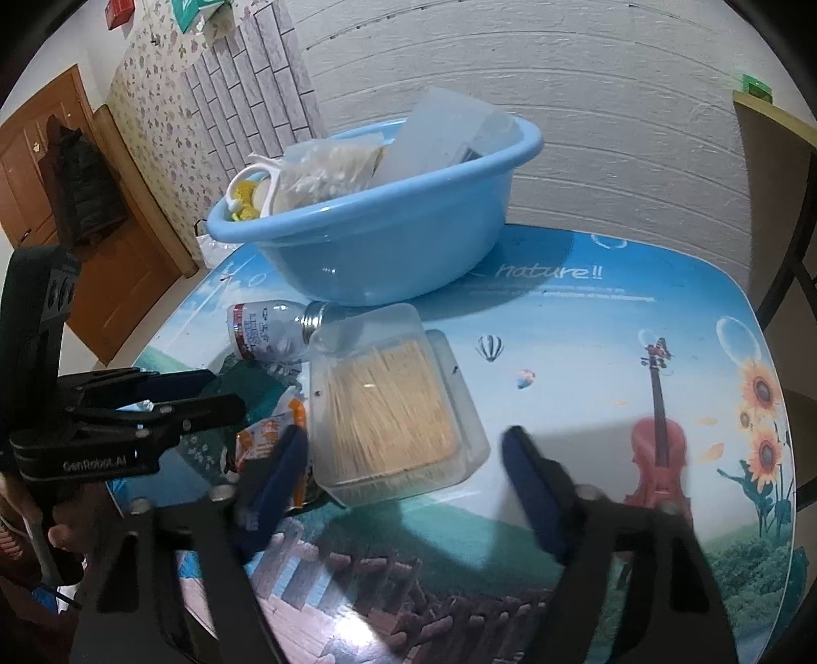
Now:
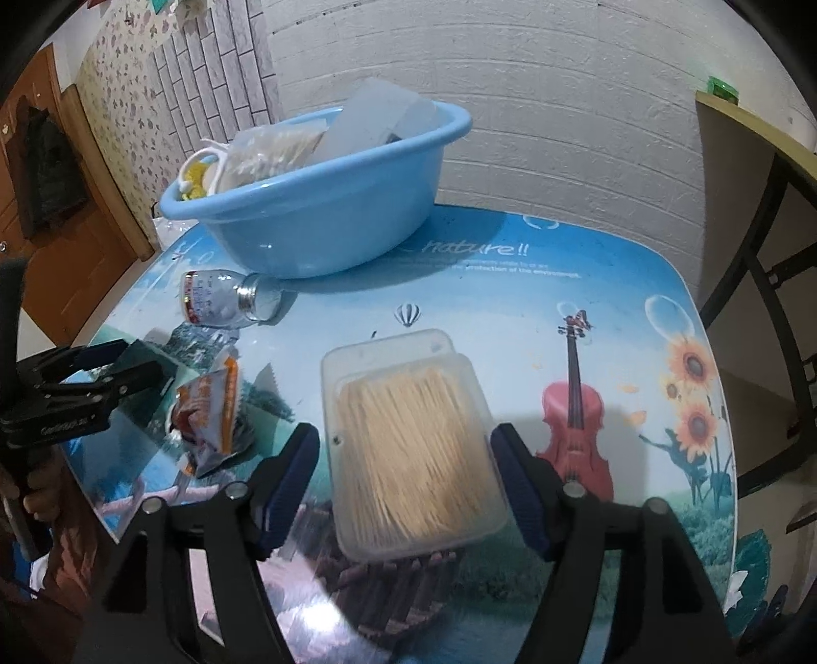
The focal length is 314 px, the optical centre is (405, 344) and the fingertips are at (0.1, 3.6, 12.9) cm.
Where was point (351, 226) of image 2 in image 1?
[423, 249]
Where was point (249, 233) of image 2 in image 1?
[310, 257]
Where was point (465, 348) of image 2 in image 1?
[551, 385]
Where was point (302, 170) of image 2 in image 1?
[372, 190]
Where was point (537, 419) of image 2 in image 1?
[627, 459]
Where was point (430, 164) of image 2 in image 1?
[504, 182]
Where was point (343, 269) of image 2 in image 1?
[414, 296]
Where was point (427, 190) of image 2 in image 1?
[500, 210]
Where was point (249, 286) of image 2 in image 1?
[314, 316]
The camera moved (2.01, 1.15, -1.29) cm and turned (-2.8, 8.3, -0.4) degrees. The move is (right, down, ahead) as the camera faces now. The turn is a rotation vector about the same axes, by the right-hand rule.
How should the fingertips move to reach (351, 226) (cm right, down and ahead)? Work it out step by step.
In image 1: (423, 249)
Lens distortion: too large to triangulate
Depth by eye: about 17.7 cm
Right of the camera: about -3.2 cm
Down from the camera: about -7.1 cm
From the fingertips = (right, down, depth) - fingertips = (-3.2, -7.1, 17.7) - (0.1, 3.6, 12.9) = (-3.3, -10.7, 4.8) cm
Would the fingertips close on that exact spot? no
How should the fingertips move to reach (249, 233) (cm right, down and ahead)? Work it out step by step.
In image 1: (310, 257)
Lens distortion: too large to triangulate
Depth by eye: about 16.4 cm
Right of the camera: about -9.4 cm
Down from the camera: about -6.7 cm
From the fingertips = (right, down, depth) - fingertips = (-9.4, -6.7, 16.4) - (0.1, 3.6, 12.9) = (-9.5, -10.3, 3.5) cm
Would the fingertips close on that exact spot? no
